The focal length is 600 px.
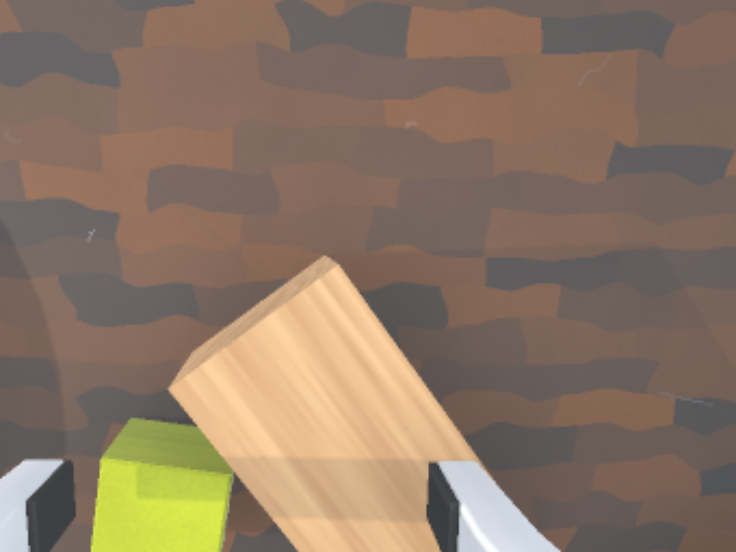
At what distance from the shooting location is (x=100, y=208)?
15.8cm

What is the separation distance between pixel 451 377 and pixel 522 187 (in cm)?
5.7

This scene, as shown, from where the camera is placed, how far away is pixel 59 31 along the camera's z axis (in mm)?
153

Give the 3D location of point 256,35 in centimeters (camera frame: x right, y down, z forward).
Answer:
(-3.0, -6.2, 16.0)

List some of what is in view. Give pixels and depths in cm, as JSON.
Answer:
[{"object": "block", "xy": [353, 481], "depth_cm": 13.5}]

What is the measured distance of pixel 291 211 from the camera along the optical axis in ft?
0.54

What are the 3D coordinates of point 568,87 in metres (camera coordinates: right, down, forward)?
(0.053, -0.050, 0.174)

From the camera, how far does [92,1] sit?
0.15 m

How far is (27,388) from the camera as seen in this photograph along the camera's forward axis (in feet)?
0.52

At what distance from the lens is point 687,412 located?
0.618 ft

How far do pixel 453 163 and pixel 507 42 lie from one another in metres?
0.03

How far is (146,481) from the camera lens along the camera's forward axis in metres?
0.14

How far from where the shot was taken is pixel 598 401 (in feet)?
0.60
